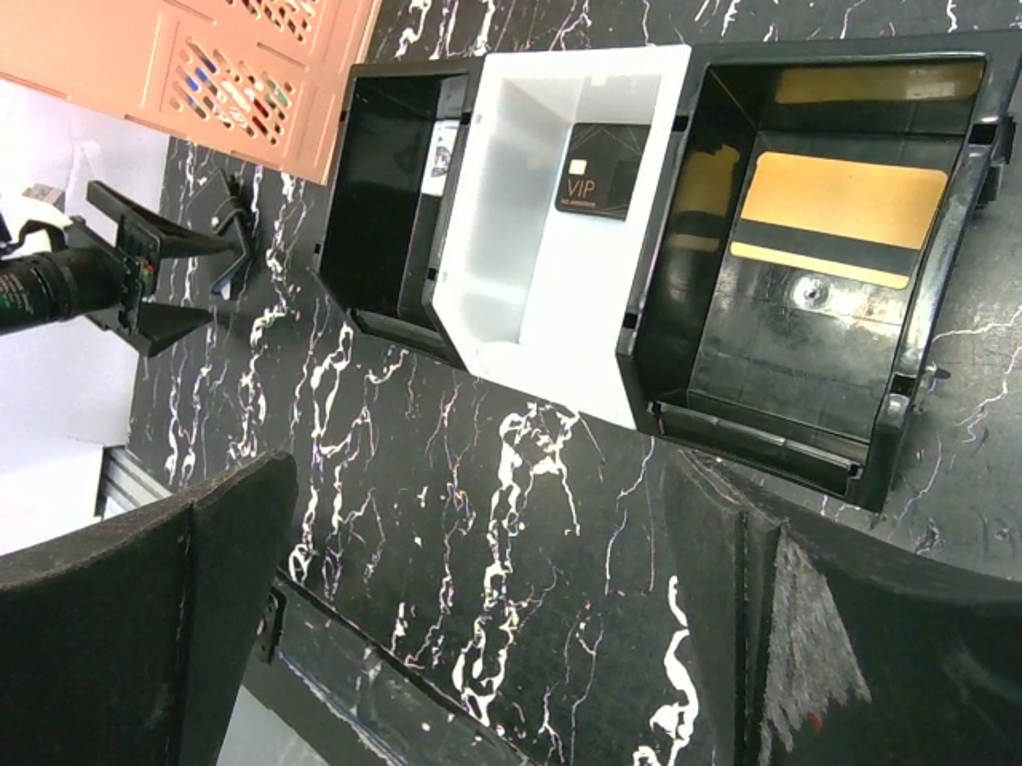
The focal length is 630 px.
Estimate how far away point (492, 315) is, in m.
0.392
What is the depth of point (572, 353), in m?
0.394
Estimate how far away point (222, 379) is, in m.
0.645
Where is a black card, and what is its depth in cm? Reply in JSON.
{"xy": [604, 152], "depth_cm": 37.7}
